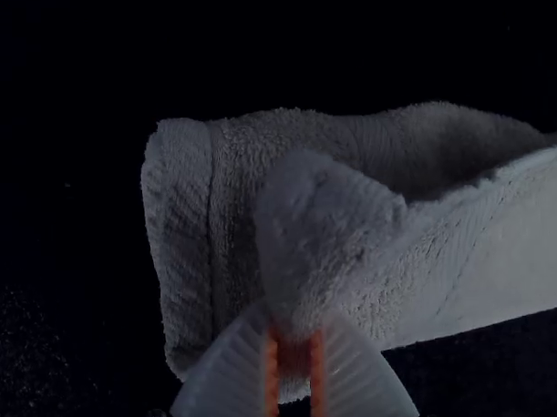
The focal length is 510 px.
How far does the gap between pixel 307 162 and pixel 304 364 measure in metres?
0.056

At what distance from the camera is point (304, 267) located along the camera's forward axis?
13.2cm

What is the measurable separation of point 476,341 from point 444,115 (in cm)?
12.1

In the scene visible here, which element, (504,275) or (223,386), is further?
(504,275)

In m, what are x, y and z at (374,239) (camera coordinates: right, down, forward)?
(0.026, 0.009, 0.136)

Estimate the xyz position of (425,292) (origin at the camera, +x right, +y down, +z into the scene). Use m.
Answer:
(0.049, 0.028, 0.159)

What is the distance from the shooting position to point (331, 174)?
0.447ft

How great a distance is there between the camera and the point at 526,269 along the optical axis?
17.8 centimetres

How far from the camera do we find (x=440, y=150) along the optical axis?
0.510 feet

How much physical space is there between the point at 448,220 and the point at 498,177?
23 millimetres

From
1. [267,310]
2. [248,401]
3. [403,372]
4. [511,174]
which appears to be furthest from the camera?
[403,372]

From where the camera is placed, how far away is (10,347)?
0.517ft

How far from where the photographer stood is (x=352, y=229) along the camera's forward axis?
0.133 metres

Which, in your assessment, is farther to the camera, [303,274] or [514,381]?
[514,381]

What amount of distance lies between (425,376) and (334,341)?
114 mm

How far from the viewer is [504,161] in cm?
15.5

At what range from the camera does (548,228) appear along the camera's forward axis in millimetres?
173

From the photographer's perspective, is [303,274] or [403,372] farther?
[403,372]

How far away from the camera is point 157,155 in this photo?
133 millimetres

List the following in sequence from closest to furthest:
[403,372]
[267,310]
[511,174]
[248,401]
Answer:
[248,401]
[267,310]
[511,174]
[403,372]

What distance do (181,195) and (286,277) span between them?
0.036 m

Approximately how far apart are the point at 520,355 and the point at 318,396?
0.586ft

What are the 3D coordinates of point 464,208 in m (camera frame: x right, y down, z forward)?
(0.059, 0.000, 0.150)
